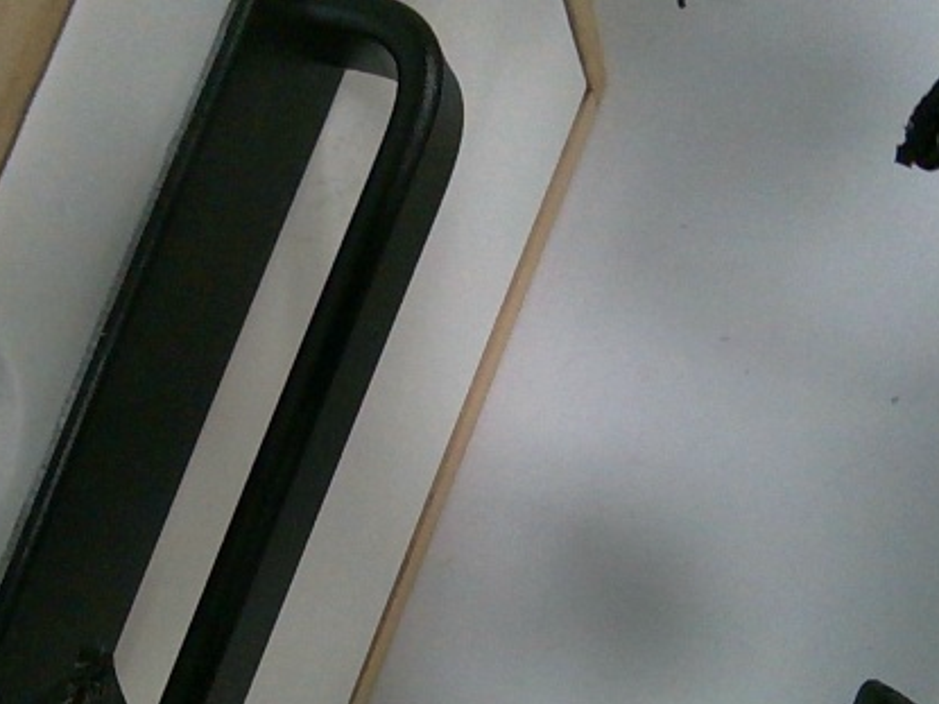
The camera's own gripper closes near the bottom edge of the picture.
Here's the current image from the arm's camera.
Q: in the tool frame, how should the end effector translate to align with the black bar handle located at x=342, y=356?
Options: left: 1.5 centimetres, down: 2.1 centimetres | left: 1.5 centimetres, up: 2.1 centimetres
left: 1.5 centimetres, up: 2.1 centimetres

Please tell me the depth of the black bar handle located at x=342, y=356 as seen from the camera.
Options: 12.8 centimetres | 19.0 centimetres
12.8 centimetres

